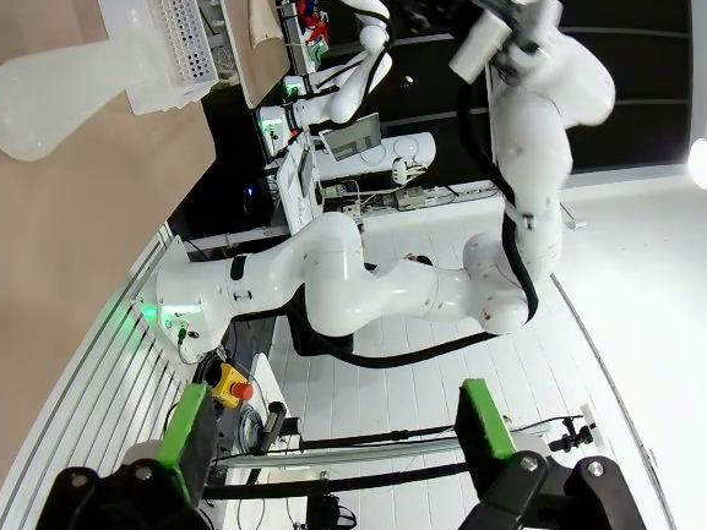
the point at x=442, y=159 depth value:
5.1 metres.
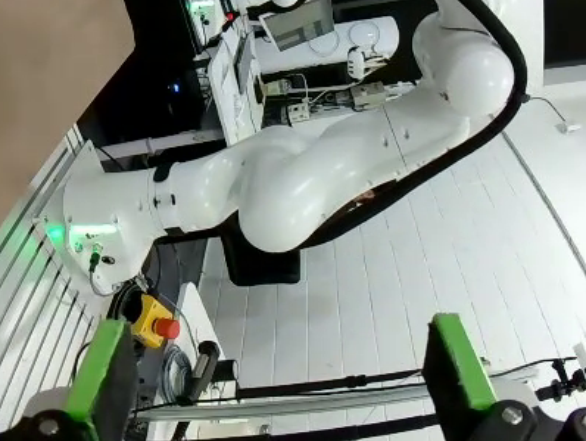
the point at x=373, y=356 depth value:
2.9 metres.
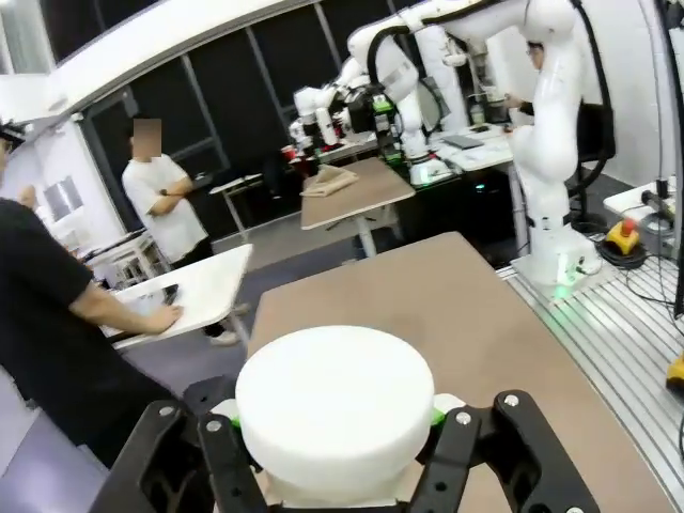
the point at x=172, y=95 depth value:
4.3 metres.
